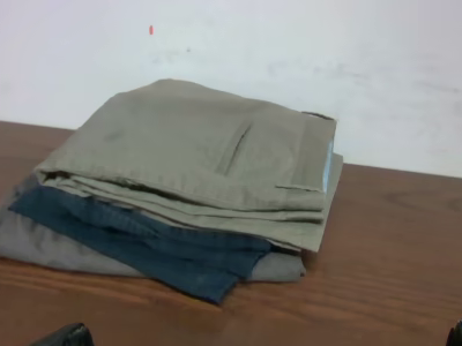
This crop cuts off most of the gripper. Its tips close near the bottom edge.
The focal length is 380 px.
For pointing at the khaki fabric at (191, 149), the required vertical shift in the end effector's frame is down.
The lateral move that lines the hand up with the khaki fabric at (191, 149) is 88 mm to the left.
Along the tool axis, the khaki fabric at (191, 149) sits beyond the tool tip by 323 mm.
